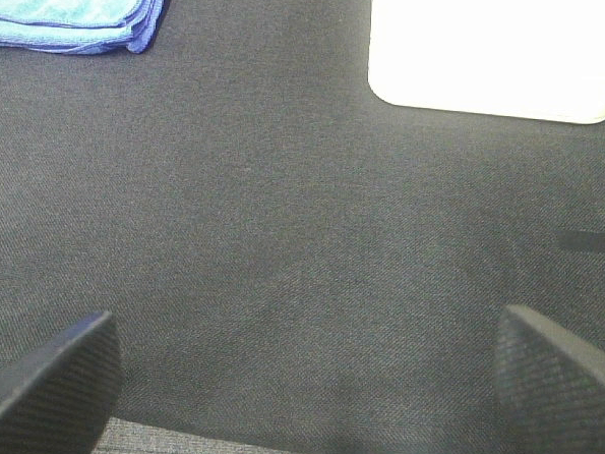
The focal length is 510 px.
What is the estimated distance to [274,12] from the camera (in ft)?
1.71

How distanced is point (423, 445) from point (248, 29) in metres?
0.41

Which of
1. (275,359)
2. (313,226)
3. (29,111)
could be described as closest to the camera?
(275,359)

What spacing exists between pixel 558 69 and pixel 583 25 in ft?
0.14

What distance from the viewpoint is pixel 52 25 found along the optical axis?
492mm

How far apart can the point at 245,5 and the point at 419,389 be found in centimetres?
41.4

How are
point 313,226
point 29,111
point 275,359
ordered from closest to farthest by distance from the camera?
point 275,359
point 313,226
point 29,111

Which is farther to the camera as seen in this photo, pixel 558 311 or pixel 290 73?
pixel 290 73

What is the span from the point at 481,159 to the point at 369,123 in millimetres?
97

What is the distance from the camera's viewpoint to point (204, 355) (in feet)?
1.09

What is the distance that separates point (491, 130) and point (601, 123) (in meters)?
0.09

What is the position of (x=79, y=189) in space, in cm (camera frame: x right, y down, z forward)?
(-17.6, -2.9, 40.5)

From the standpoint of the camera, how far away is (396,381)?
32.2 cm

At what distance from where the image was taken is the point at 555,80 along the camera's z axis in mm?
393

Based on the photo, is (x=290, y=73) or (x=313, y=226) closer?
(x=313, y=226)

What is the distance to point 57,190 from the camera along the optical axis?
40.5 cm

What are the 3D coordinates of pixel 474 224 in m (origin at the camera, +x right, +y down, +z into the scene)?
(0.129, -0.002, 0.382)

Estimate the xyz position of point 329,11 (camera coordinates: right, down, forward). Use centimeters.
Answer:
(2.8, -22.2, 52.1)

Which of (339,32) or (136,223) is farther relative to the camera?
(339,32)

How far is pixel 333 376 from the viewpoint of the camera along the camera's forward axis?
1.066 feet

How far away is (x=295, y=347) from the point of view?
1.098 ft

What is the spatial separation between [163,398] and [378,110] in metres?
0.29

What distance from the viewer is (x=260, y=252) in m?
0.37
